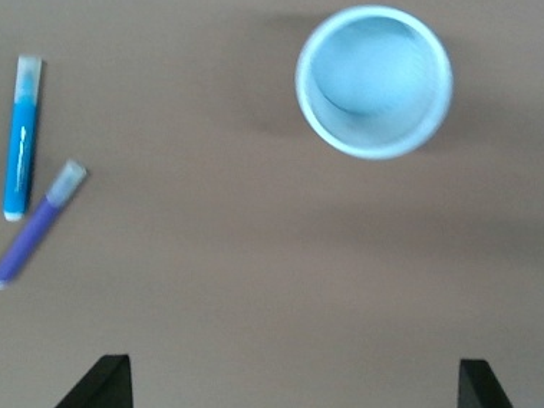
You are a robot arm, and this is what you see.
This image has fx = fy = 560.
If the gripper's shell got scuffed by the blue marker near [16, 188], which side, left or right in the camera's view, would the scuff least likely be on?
right
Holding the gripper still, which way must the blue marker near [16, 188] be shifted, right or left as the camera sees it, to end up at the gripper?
right
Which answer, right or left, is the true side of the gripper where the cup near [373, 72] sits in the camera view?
right
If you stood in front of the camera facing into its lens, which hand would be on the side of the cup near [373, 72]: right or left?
left
